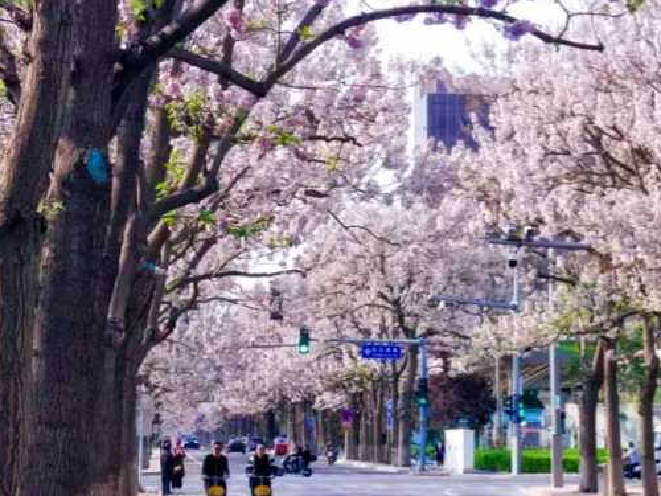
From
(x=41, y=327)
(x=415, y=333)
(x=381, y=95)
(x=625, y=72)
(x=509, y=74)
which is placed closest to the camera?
(x=41, y=327)

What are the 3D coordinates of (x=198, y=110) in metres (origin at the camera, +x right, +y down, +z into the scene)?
(-1.44, -1.50, 18.99)

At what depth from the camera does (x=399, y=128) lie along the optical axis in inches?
1234

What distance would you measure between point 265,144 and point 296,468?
54.1 metres

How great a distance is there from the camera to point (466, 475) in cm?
7320

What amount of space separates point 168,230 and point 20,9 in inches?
465

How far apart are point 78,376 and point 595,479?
3810 centimetres

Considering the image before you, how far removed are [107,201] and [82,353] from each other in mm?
1168

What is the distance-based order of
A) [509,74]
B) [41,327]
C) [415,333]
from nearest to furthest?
[41,327], [509,74], [415,333]

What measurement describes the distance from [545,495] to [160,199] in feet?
100

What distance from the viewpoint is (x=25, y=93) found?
30.8 feet

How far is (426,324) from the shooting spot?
77.2 meters

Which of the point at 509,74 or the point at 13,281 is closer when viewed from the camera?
the point at 13,281

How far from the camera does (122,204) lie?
1724cm

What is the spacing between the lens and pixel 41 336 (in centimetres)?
1290

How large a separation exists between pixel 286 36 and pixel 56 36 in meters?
16.6

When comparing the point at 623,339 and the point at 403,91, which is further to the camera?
the point at 623,339

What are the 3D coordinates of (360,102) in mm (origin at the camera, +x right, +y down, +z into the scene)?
(397, -1941, 23216)

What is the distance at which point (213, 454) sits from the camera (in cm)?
3543

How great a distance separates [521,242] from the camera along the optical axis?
125 feet

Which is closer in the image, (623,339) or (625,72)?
(625,72)

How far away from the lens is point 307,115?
899 inches

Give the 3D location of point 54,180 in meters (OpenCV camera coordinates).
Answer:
(-2.05, -0.50, 12.97)
